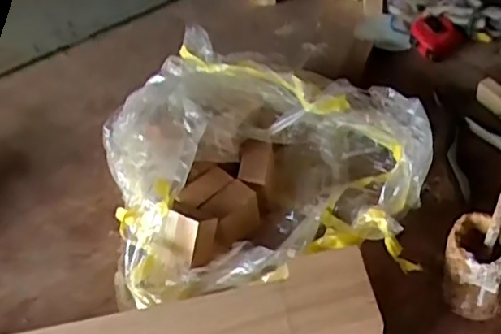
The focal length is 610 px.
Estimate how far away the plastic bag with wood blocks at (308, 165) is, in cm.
68.1
